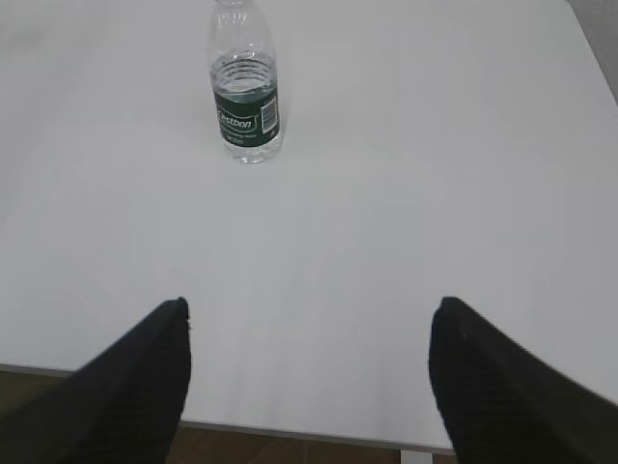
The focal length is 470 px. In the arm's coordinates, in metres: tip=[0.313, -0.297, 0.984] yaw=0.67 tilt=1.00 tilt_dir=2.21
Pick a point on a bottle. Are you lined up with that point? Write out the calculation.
Bottle: at (243, 87)
Where the gripper would land, going straight down: (286, 442)
Offset right in the image ≈ -0.039 m
Offset up in the image ≈ 0.260 m
Image right, in the arm's axes = (cos(yaw), sin(yaw)) = (cos(0.67), sin(0.67)) = (0.784, 0.621)
Image up, in the arm's axes = (-sin(yaw), cos(yaw)) = (-0.621, 0.784)
Move = offset right × image right + offset up × image up = -0.039 × (0.784, 0.621) + 0.260 × (-0.621, 0.784) = (-0.192, 0.180) m
Target = tip + move = (0.313, -0.297) + (-0.192, 0.180) = (0.121, -0.117) m
Length of the move = √((-0.192)² + 0.180²) = 0.263 m
Lined up (within 0.02 m)? 0.263 ≥ 0.02, so no
